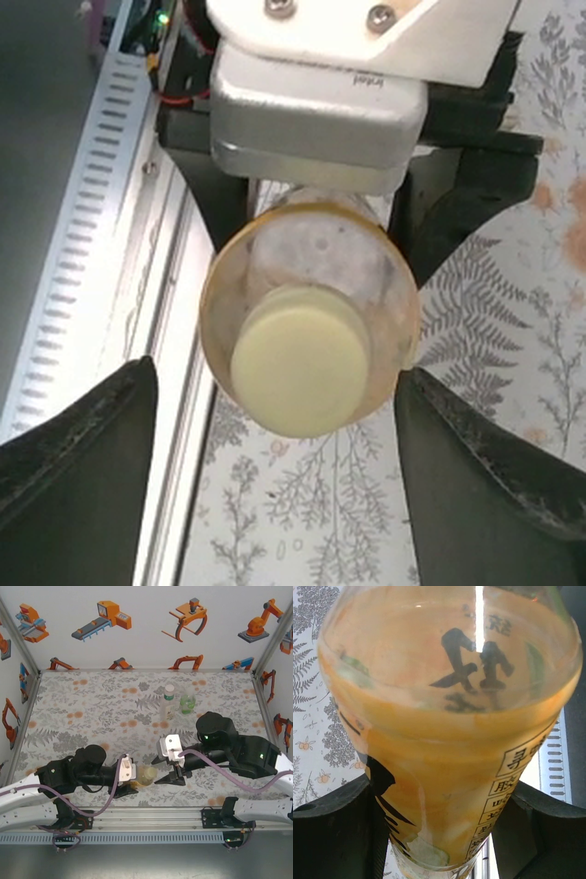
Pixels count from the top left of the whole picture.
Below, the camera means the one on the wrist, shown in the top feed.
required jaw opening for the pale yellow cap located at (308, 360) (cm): 2.9
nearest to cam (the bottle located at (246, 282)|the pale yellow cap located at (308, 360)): pale yellow cap
